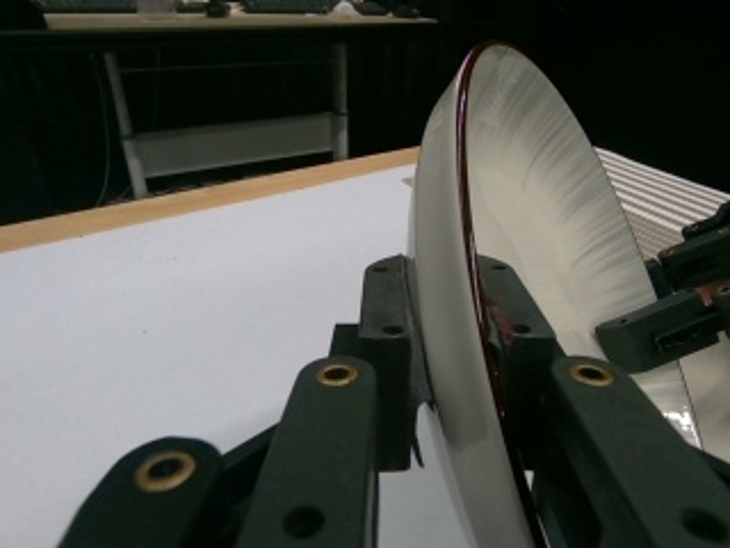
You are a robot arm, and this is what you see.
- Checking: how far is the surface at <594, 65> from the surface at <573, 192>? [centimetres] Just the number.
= 111.1
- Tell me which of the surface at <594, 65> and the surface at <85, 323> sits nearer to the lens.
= surface at <85, 323>
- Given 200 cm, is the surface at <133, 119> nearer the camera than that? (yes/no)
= yes
